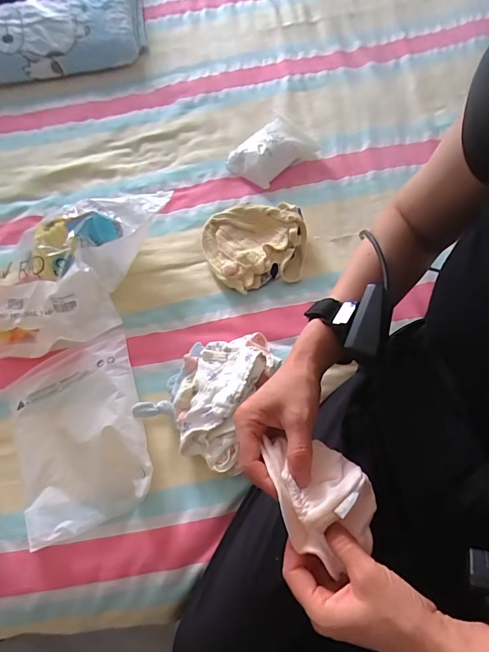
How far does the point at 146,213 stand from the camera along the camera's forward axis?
66.5 centimetres

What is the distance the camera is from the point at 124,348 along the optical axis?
601 millimetres

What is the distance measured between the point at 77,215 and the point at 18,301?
0.15 metres

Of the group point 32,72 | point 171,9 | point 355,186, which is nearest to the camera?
point 355,186

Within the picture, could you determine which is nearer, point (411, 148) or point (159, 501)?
point (159, 501)

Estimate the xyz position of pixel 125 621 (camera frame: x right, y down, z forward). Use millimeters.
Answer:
(-158, 394, 515)

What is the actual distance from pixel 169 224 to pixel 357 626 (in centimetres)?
64.8

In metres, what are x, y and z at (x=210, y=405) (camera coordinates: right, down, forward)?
(-0.044, 0.106, 0.522)

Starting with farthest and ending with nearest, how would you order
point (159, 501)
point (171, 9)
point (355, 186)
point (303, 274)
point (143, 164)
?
point (171, 9), point (143, 164), point (355, 186), point (303, 274), point (159, 501)

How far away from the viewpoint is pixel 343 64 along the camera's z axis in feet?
2.84

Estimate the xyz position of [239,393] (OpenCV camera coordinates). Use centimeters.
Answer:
(-0.5, 8.7, 50.5)

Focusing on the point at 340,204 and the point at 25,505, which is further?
the point at 340,204

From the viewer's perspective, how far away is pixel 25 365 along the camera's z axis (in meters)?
0.64

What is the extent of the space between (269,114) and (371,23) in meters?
0.34

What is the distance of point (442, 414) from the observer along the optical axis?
1.181ft

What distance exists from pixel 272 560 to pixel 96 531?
0.822 ft

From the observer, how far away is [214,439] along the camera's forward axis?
20.24 inches

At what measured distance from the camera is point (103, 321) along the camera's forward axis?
621 millimetres

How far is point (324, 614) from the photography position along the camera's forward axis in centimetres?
27.8

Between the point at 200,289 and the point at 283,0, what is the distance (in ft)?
2.61

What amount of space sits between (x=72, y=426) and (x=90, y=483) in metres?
0.08

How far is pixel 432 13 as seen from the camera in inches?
35.86

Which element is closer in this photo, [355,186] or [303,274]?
[303,274]
